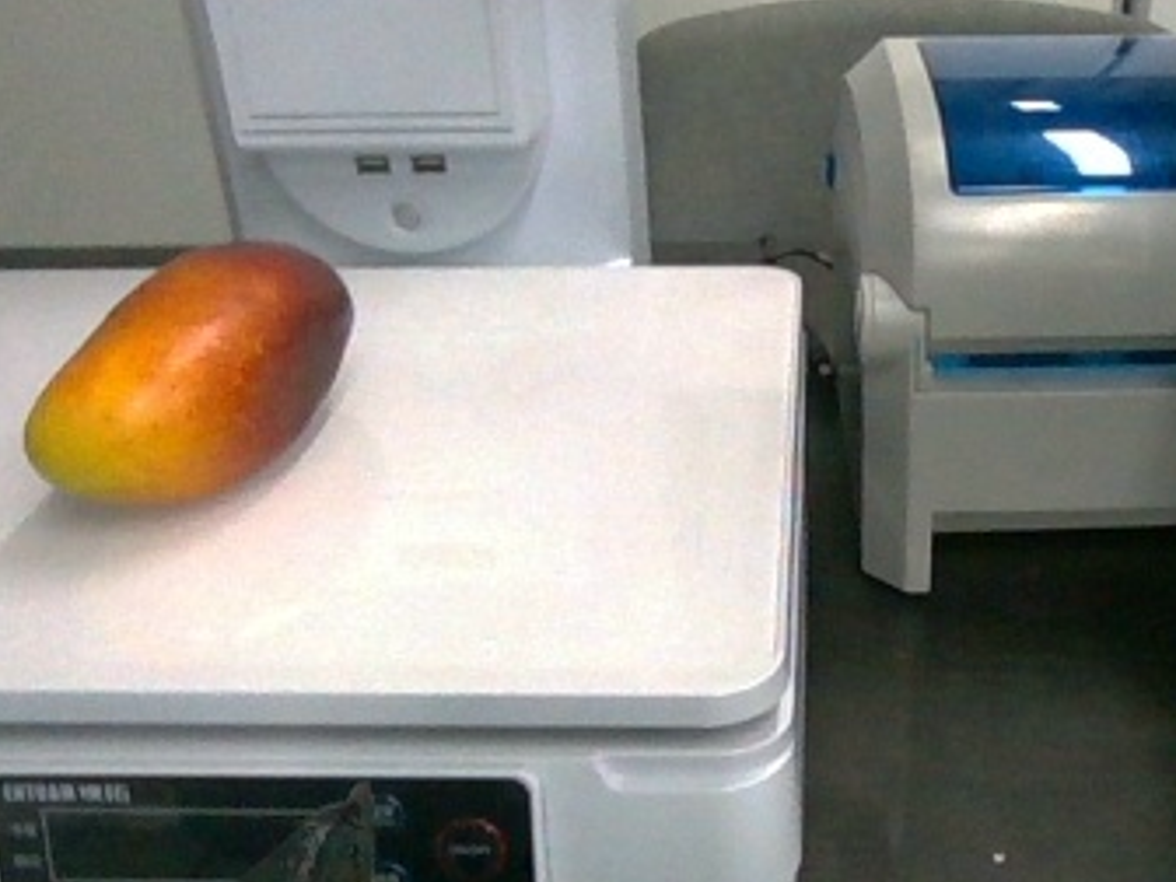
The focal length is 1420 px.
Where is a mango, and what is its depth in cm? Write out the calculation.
Pixel: (194, 376)
Opposite edges: (119, 304), (274, 460)
Span in pixels = √((274 - 119)² + (460 - 304)²) = 220 px
Physical span ≈ 5.9 cm
Depth = focal length × physical span / span in pixels = 1420 × 5.9 / 220 = 38.1 cm
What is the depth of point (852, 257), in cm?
51.2
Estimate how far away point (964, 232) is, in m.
0.459
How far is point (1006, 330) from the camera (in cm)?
47.0
